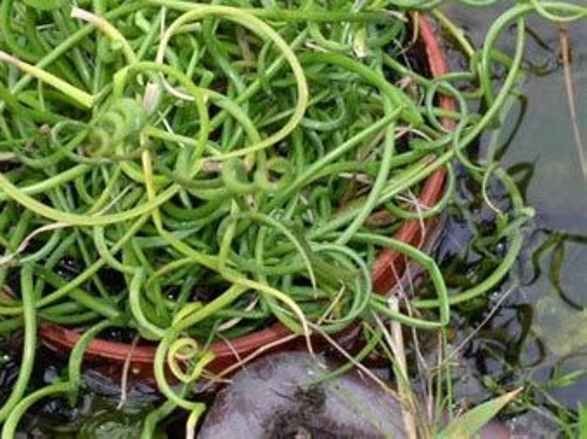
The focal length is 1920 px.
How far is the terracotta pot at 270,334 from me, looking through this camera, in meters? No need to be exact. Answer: 0.90
